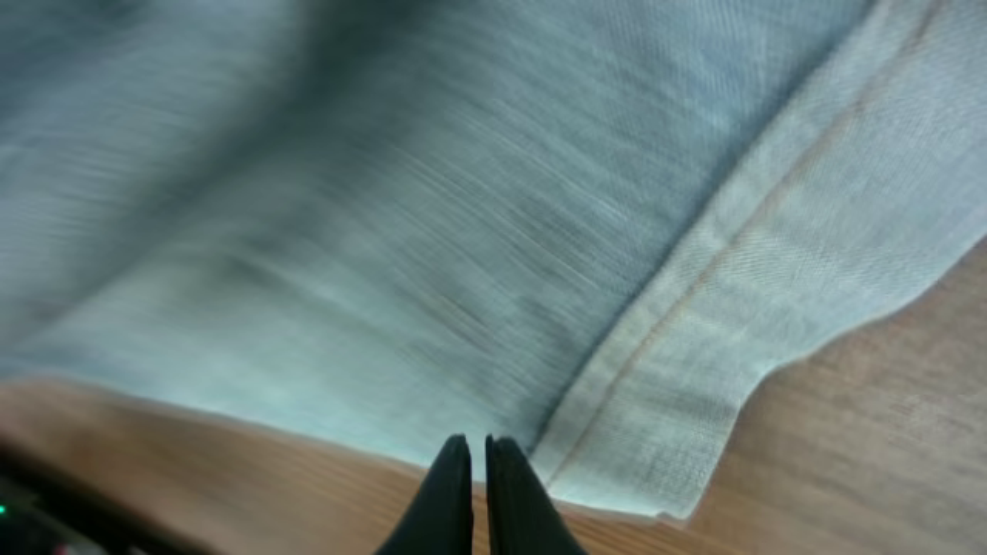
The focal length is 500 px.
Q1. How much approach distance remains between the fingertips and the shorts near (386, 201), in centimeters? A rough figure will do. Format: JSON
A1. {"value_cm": 5}

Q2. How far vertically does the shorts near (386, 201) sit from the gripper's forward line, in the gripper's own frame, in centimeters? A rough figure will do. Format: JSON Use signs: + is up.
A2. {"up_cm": 4}

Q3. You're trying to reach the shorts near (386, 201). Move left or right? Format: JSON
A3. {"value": "left"}

